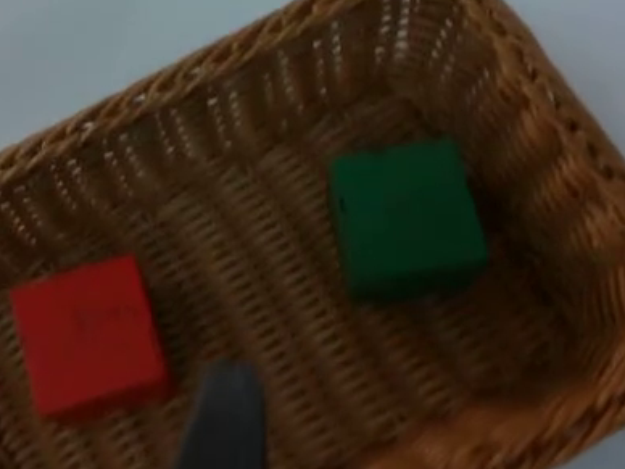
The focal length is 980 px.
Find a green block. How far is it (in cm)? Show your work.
Position in the image: (411, 240)
Edges: (392, 149), (421, 293)
Size in pixels = √((421 − 392)² + (293 − 149)²) = 147 px
True size ≈ 5.8 cm
Distance = focal length × true size ÷ size in pixels = 980 × 5.8 ÷ 147 = 38.7 cm
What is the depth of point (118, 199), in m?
0.422
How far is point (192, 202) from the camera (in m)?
0.430
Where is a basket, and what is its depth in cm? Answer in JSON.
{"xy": [411, 411], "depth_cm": 38.9}
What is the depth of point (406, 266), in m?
0.359
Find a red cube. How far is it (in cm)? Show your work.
Position in the image: (92, 353)
Edges: (69, 271), (107, 409)
Size in pixels = √((107 − 69)² + (409 − 271)²) = 143 px
True size ≈ 5.4 cm
Distance = focal length × true size ÷ size in pixels = 980 × 5.4 ÷ 143 = 37.0 cm
